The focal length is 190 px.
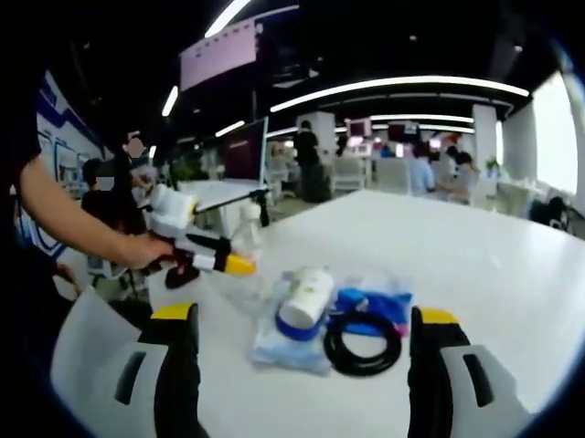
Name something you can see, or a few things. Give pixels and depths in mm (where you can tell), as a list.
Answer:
- cup (306, 297): 250 mm
- bottle (247, 224): 297 mm
- packets (370, 303): 272 mm
- ring (363, 342)

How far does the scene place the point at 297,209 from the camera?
3175 mm

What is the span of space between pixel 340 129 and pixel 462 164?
4.019 metres

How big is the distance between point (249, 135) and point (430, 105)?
5.701 meters

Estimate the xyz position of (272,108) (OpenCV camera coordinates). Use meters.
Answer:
(-0.772, -3.067, 4.521)

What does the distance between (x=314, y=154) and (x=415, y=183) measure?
1955 mm

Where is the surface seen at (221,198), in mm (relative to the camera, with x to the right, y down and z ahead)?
(-257, -76, 584)

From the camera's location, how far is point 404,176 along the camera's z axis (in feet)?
5.843

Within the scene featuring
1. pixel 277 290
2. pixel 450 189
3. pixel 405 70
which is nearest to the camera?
pixel 277 290

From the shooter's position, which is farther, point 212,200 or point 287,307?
point 212,200

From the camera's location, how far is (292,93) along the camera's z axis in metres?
3.973

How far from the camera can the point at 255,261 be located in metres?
0.297

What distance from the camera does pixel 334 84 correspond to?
340.0 centimetres

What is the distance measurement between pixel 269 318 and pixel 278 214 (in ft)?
8.861

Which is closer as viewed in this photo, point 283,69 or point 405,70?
point 283,69

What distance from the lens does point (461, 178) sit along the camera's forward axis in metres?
1.642

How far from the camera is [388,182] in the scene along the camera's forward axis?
2.092 metres

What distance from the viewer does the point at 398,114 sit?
4.321m
